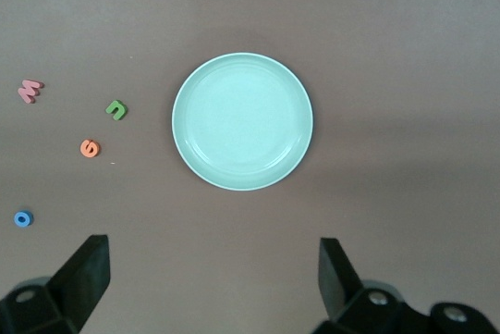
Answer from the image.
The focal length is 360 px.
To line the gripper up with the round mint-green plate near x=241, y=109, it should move 2 centimetres right and 3 centimetres up.
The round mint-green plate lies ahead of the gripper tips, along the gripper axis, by 36 centimetres.
